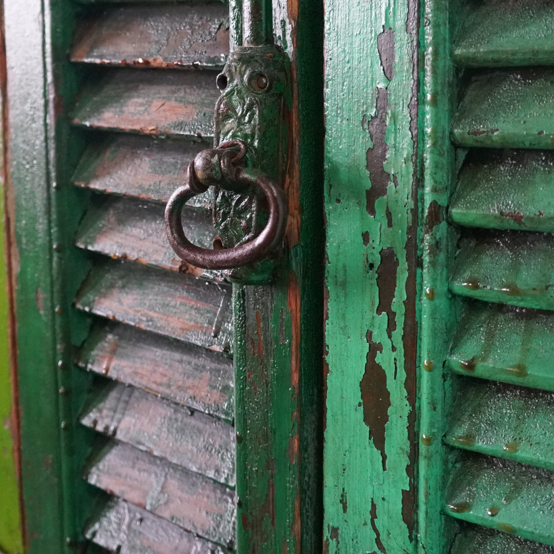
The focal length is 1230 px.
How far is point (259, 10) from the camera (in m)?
0.718
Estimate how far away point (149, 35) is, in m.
0.803
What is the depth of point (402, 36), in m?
0.667
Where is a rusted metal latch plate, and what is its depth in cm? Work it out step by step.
Location: (242, 170)
Endpoints: (228, 278), (259, 46)
Size in the image = √((259 − 228)² + (278 − 46)²) = 234 px
Physical size ≈ 13.5 cm
Depth = focal length × physical size ÷ size in the image = 1230 × 13.5 ÷ 234 = 71.0 cm
